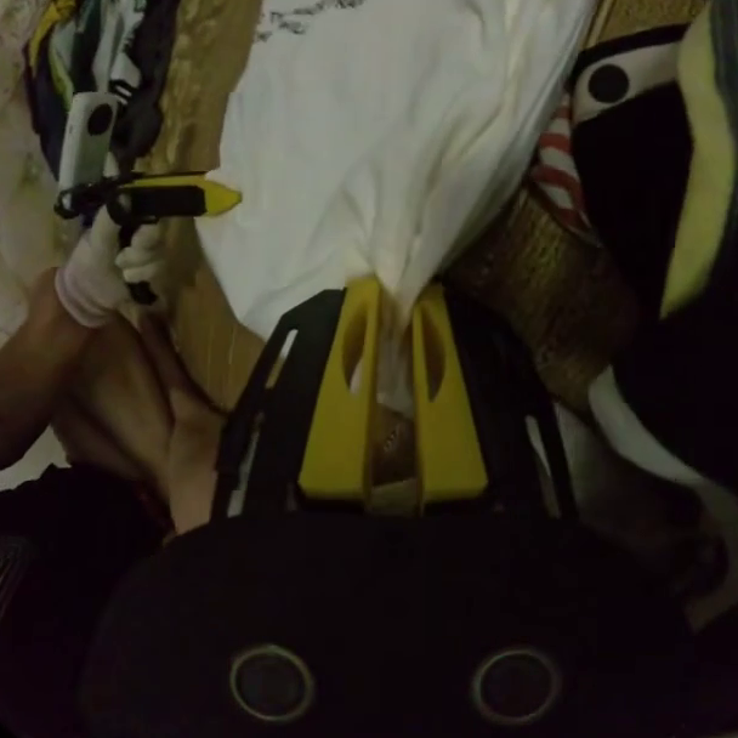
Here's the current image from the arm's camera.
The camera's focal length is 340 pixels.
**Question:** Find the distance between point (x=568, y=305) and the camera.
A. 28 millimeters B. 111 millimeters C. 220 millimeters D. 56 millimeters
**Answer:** C. 220 millimeters

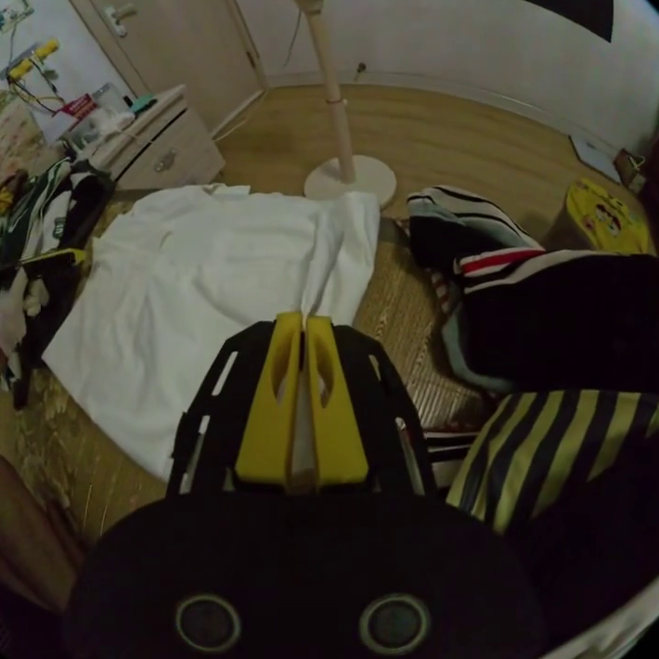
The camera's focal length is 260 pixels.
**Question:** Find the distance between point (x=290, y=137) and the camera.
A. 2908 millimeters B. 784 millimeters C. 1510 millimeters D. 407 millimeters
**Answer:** C. 1510 millimeters

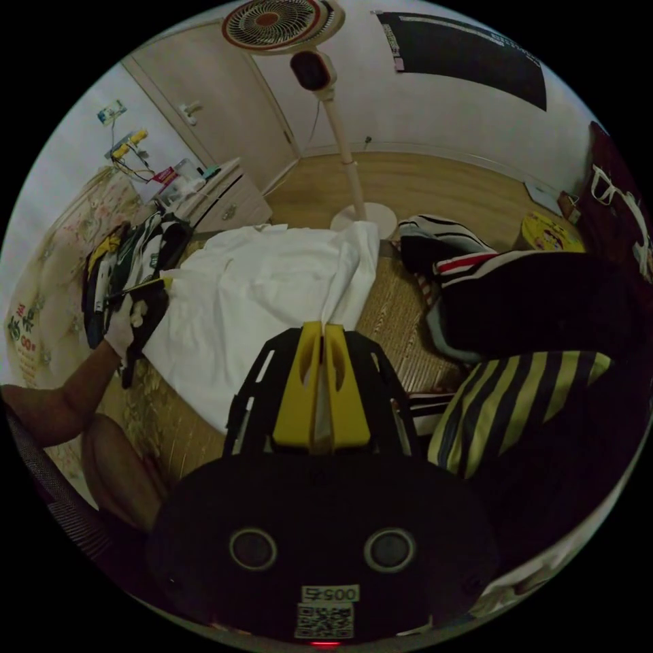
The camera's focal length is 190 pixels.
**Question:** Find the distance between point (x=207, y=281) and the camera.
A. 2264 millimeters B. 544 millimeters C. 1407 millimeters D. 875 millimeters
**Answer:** B. 544 millimeters

